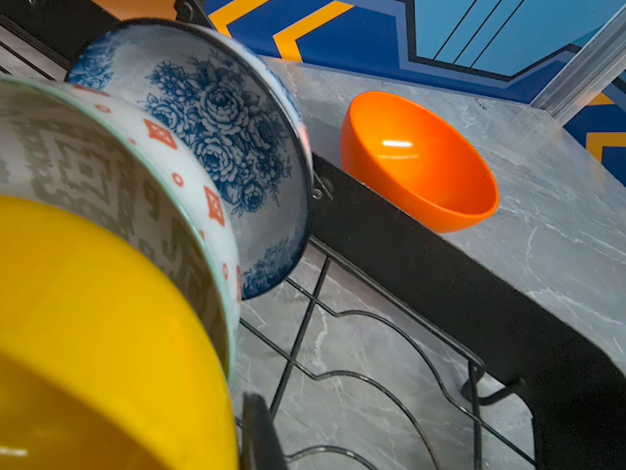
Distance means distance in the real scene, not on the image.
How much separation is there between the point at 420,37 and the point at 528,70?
0.23 metres

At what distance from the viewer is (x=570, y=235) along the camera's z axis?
1.522ft

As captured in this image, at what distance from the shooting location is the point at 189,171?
0.10 metres

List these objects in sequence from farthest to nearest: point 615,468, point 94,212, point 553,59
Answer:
point 553,59, point 615,468, point 94,212

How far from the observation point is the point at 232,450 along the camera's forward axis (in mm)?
74

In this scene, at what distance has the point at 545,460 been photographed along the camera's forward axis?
0.24 m

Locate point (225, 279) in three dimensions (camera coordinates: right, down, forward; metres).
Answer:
(-0.022, 0.010, 0.102)

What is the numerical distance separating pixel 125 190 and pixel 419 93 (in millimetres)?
436

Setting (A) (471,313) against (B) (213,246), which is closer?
(B) (213,246)

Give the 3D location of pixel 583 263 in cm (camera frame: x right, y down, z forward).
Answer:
(23.4, 1.9, 44.2)

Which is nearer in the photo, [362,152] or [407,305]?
[407,305]

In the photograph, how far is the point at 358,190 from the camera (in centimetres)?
22.1

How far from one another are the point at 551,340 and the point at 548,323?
1.0 centimetres

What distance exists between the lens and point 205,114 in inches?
7.82

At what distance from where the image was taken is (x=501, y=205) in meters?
0.44

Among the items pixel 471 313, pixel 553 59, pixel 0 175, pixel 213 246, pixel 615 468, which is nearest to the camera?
pixel 213 246

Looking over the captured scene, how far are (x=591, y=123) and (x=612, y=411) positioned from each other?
1.983 ft

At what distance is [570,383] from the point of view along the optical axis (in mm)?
245

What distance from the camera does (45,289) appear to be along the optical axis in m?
0.06

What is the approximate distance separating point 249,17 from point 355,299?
0.29m

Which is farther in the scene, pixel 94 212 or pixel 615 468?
pixel 615 468

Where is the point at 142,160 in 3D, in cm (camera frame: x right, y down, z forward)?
(-3.8, -1.5, 8.8)

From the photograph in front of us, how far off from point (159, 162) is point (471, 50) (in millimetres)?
584
